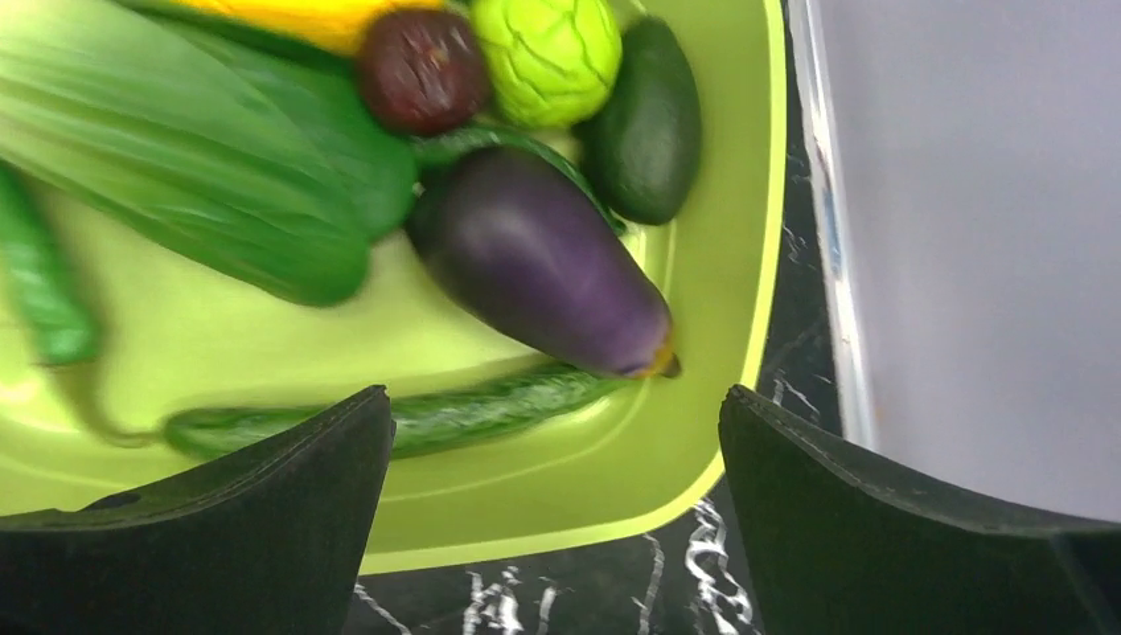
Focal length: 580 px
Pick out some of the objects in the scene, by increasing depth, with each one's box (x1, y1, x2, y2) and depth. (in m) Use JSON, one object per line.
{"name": "green leafy vegetable", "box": [0, 0, 367, 306], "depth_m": 0.171}
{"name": "green chili pepper", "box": [0, 163, 100, 365], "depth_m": 0.210}
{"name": "dark red round fruit", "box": [357, 8, 493, 136], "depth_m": 0.213}
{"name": "purple eggplant", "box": [406, 147, 681, 378], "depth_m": 0.224}
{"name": "green cucumber", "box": [412, 124, 627, 235], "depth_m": 0.244}
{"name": "yellow-green plastic tray", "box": [0, 0, 785, 573], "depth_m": 0.251}
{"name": "green avocado", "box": [574, 16, 703, 225], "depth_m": 0.257}
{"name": "green cucumber", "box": [164, 362, 628, 460], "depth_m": 0.264}

